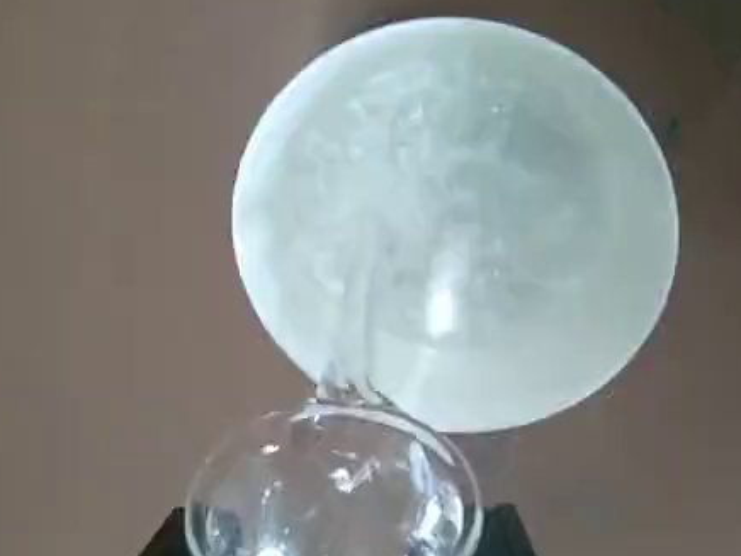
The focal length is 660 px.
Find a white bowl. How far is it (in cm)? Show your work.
Position in the image: (459, 138)
Endpoints: (251, 137), (663, 303)
Size in pixels = √((663 − 251)² + (303 − 137)²) = 444 px
Physical size ≈ 11.6 cm
Distance from the camera = focal length × physical size / size in pixels = 660 × 11.6 / 444 = 17.2 cm
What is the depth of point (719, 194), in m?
0.199
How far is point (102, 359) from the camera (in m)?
0.279
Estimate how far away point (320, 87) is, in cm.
16.6
